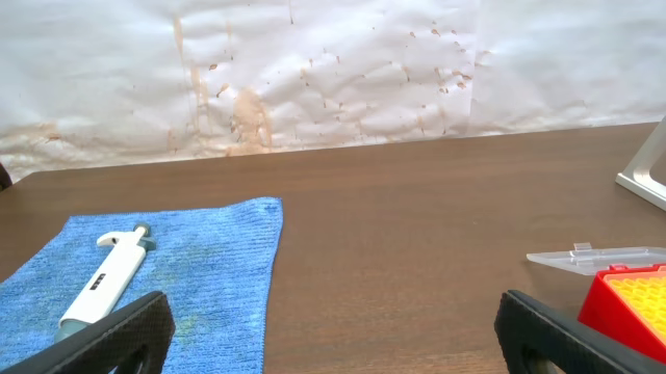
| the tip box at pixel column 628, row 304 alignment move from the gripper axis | right: 192 millimeters, down: 92 millimeters |
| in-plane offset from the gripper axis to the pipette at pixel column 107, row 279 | left: 222 millimeters, down: 150 millimeters |
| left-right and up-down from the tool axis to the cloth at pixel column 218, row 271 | left: 127 millimeters, down: 163 millimeters |
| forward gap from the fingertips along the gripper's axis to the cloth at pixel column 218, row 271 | 199 millimeters |
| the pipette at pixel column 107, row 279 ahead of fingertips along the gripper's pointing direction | 165 millimeters |
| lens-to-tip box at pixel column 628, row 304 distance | 220 millimeters |
